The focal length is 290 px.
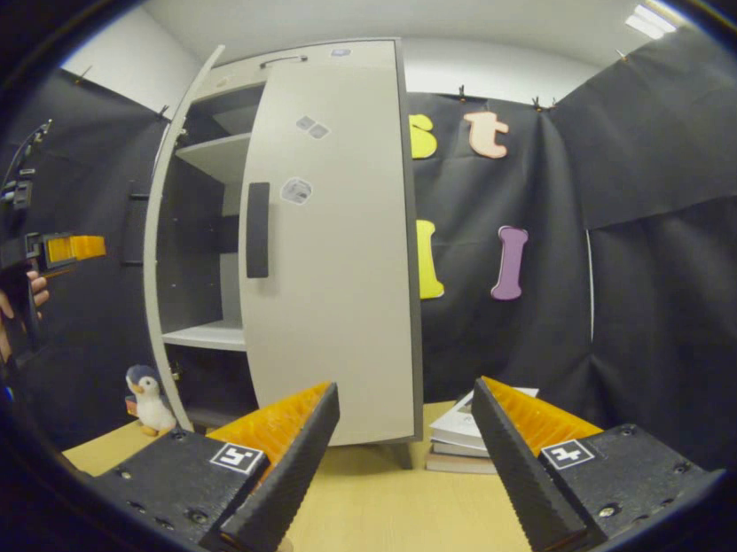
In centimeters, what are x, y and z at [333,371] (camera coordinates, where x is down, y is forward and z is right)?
(16.2, 40.2, -5.4)

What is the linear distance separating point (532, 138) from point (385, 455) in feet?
4.351

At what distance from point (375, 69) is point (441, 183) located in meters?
0.574

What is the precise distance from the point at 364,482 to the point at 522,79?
6.107 ft

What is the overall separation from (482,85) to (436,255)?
986mm

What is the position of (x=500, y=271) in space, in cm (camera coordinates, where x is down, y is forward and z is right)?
(-1.7, 90.7, 45.6)

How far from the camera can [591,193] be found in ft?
2.537

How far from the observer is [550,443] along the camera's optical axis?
69 mm

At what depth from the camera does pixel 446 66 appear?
3.263 feet

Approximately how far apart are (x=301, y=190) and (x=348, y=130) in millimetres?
139

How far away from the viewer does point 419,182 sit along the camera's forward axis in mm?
932

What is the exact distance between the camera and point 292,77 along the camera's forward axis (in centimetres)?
38.5

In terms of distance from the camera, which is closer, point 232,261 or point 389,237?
point 389,237

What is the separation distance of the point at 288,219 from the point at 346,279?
0.129m

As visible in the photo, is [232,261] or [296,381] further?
[232,261]

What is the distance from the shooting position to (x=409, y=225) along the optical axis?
417mm

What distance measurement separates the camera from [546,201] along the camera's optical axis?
88.5 centimetres

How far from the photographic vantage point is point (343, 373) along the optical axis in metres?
0.404

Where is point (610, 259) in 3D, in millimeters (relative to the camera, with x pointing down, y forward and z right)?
(-67, 730, 846)

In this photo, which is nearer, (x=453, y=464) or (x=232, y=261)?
(x=453, y=464)

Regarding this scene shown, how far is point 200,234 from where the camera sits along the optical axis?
0.616 metres
